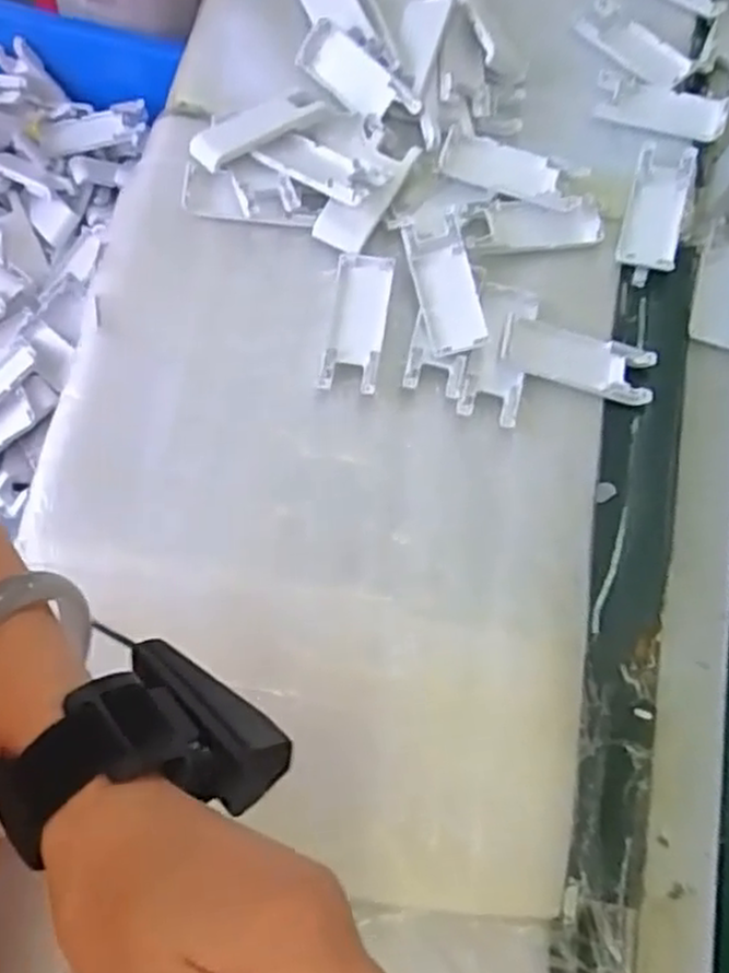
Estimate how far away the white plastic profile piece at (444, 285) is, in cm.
57.2
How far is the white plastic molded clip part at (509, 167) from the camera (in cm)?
61.5
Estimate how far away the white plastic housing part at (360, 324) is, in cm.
56.7
